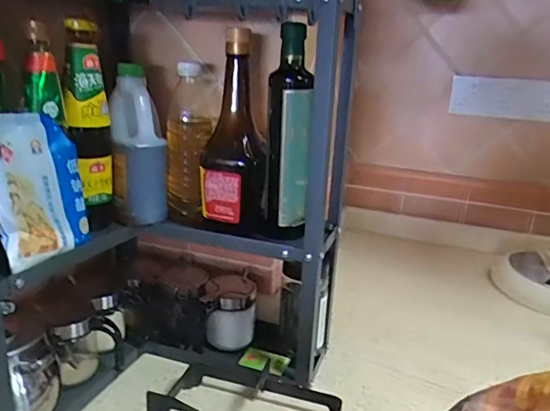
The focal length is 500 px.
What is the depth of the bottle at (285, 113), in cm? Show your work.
Edges: (293, 21), (285, 229)
Physical size ≈ 28.1 cm
Apparent size = √((293 - 285)² + (229 - 21)²) = 208 px
Distance from the camera = focal length · physical size / apparent size = 500 · 28.1 / 208 = 67.5 cm
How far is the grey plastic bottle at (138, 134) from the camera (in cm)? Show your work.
Edges: (134, 63), (142, 225)
Physical size ≈ 23.5 cm
Apparent size = √((142 - 134)² + (225 - 63)²) = 162 px
Distance from the camera = focal length · physical size / apparent size = 500 · 23.5 / 162 = 72.5 cm
